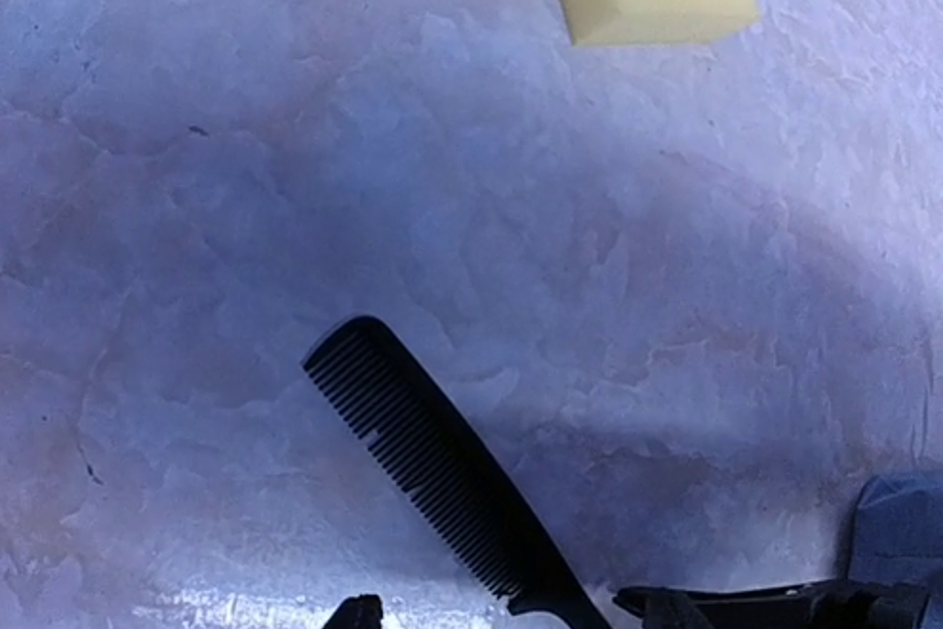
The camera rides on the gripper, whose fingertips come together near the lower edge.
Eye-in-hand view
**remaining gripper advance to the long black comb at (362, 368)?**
9.8 cm.

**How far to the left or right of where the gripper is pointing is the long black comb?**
4.2 cm to the left.

